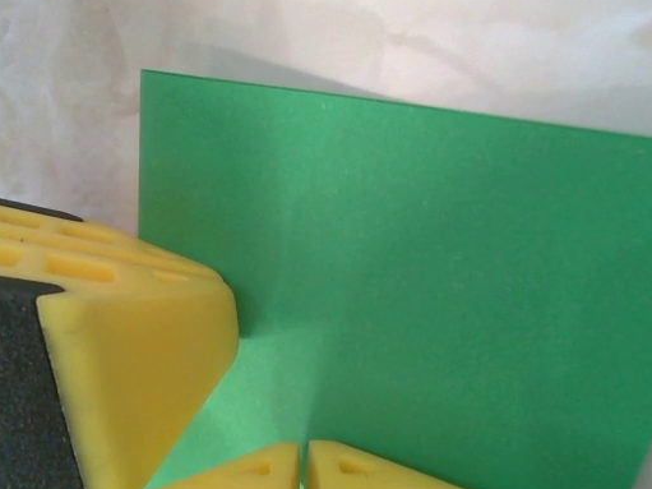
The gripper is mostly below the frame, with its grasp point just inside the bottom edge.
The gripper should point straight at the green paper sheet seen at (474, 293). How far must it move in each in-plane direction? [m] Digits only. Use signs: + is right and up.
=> +0.023, +0.039
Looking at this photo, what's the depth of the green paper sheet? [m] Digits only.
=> 0.072
